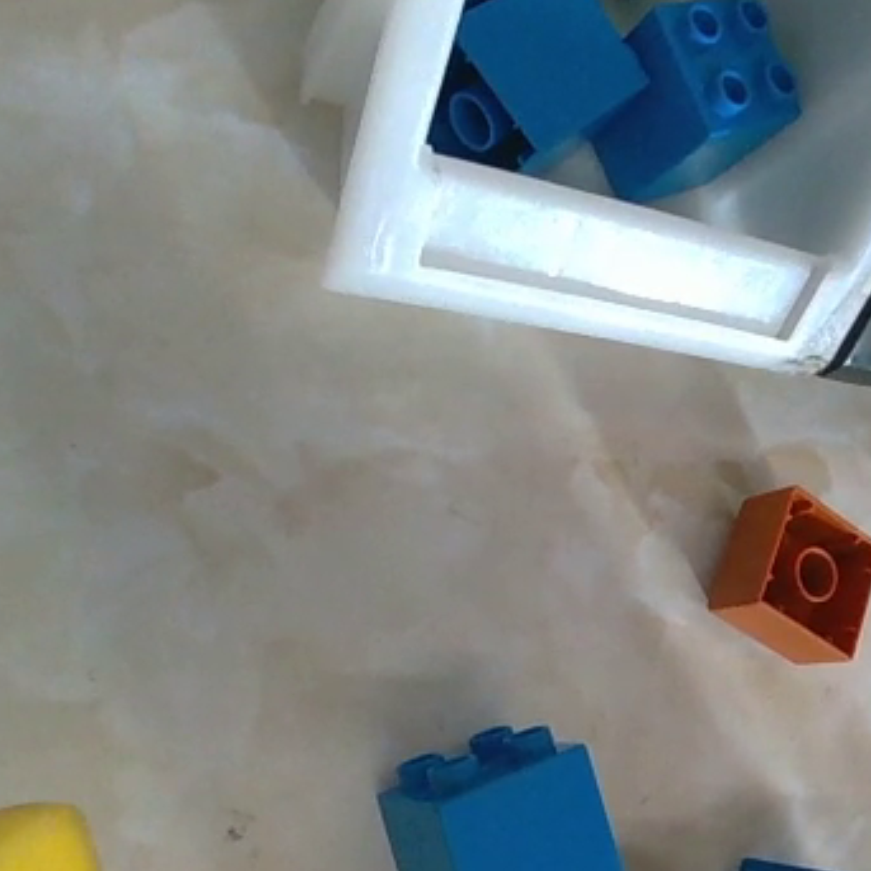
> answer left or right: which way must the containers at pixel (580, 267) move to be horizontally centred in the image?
left
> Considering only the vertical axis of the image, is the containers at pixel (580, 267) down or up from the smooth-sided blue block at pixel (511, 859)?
up
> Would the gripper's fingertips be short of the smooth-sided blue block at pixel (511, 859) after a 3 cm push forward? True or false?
True.
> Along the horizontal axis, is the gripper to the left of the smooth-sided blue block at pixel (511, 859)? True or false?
False.
